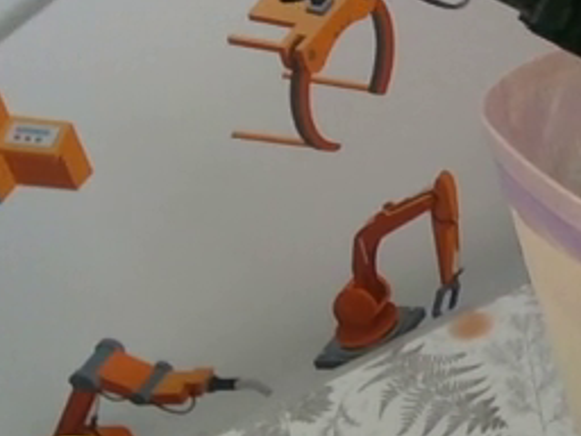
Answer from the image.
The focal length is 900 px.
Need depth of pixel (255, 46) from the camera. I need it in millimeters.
Its depth is about 768 mm.
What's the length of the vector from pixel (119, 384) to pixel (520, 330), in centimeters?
Roughly 36.8 cm in a straight line.
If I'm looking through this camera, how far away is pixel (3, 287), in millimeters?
784 mm, roughly.
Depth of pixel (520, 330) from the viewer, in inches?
I'd say 31.5 in.
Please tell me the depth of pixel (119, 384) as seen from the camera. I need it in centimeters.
The camera is 85.3 cm from pixel (119, 384).
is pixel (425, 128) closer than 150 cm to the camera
Yep.
